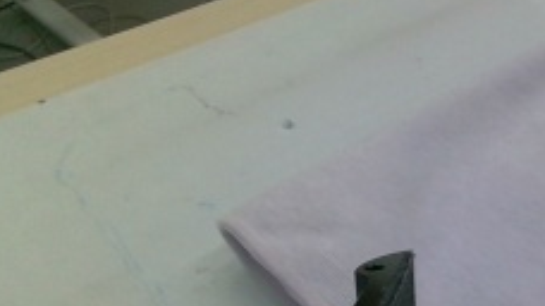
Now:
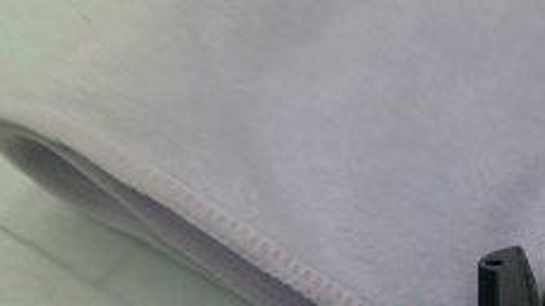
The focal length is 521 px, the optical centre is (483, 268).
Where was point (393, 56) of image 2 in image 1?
out of view
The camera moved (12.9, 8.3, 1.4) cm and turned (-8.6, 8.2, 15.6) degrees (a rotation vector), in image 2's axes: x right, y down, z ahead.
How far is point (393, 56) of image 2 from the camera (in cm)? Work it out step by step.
Match in image 1: out of view, so can't triangulate
Estimated depth ~ 17.4 cm
